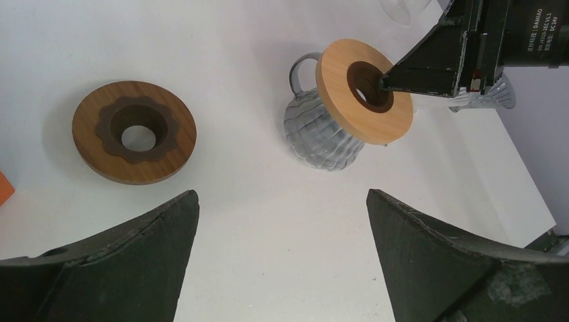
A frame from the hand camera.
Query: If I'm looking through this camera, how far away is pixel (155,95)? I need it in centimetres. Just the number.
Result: 27.5
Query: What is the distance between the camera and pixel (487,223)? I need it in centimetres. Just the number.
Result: 48.9
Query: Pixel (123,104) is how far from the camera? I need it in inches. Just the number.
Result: 10.1
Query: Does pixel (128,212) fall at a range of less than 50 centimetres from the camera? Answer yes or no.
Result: yes
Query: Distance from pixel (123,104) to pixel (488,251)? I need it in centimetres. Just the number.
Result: 28.1
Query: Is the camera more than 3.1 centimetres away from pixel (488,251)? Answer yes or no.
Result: yes
